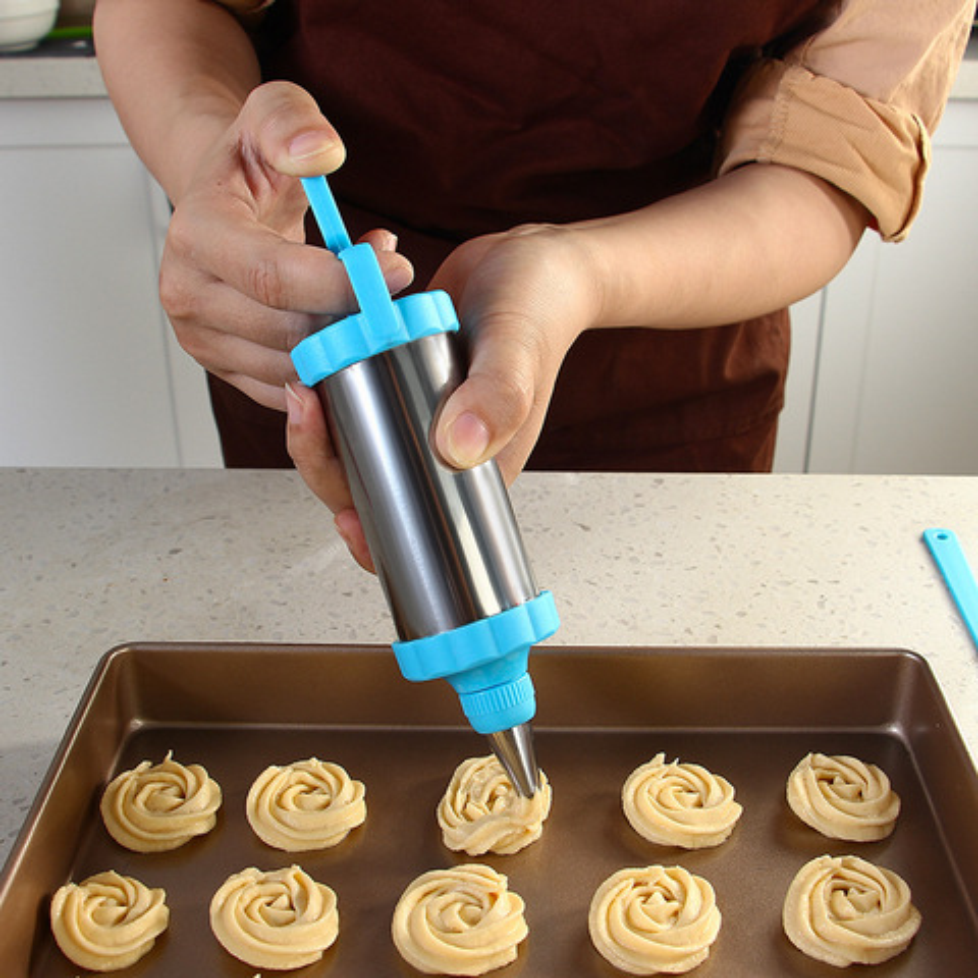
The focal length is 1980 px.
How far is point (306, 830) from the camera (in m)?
0.796
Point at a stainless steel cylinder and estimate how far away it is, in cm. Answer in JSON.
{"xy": [422, 492], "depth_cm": 71.1}
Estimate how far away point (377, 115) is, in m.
1.045
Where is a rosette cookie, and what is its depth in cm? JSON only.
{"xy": [848, 911], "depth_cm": 75.8}
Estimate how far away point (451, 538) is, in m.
0.710
